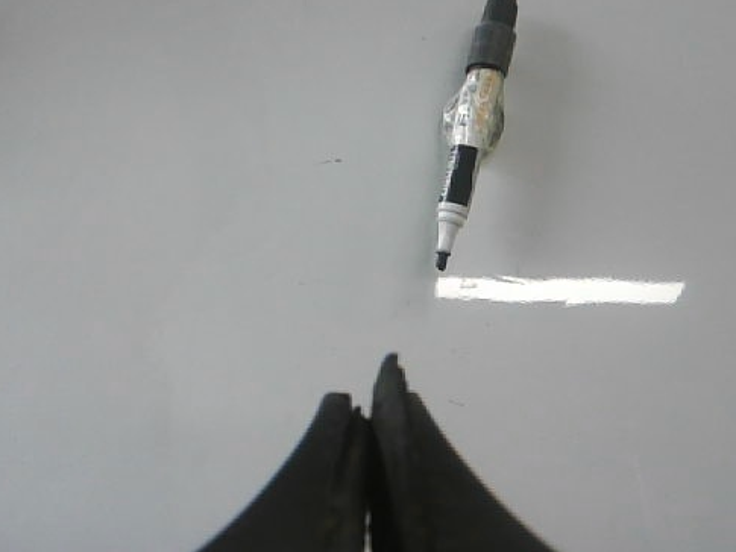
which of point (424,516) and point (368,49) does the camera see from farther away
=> Of point (424,516) and point (368,49), the more distant from the viewpoint is point (368,49).
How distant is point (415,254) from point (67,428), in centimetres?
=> The 3D distance between point (67,428) and point (415,254) comes to 18.3 cm.
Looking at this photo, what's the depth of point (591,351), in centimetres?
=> From the viewpoint of this photo, point (591,351) is 35.4 cm away.
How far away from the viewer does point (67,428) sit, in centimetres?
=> From the viewpoint of this photo, point (67,428) is 35.3 cm away.
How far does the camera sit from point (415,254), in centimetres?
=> Point (415,254) is at a depth of 35.9 cm.
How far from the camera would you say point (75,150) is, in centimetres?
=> Point (75,150) lies at roughly 36.5 cm from the camera.
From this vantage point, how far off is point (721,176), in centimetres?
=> Point (721,176) appears at a camera distance of 36.2 cm.
